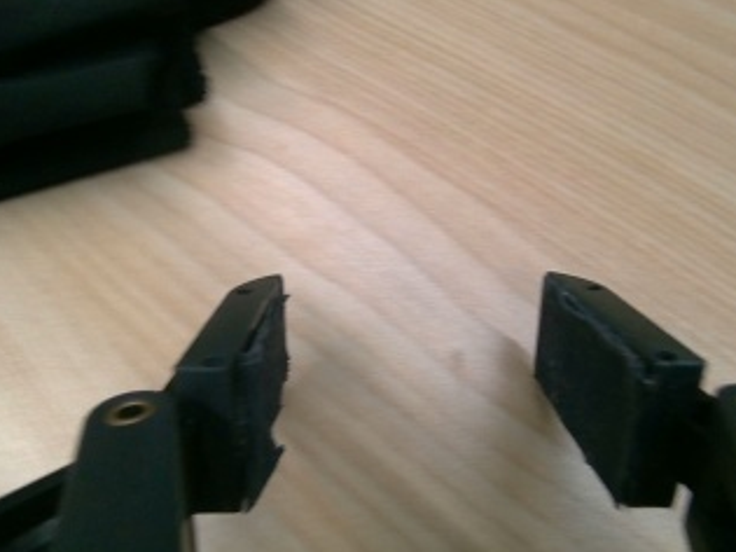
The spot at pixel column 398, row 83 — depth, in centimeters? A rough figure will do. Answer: ~15 centimeters
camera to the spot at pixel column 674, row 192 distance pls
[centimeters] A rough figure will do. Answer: ~13 centimeters
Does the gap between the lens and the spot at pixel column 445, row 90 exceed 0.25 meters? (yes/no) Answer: No
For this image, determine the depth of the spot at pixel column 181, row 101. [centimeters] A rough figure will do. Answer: ~14 centimeters
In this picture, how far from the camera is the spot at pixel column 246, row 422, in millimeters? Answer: ~67 millimeters
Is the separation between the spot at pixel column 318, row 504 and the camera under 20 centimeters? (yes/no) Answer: Yes
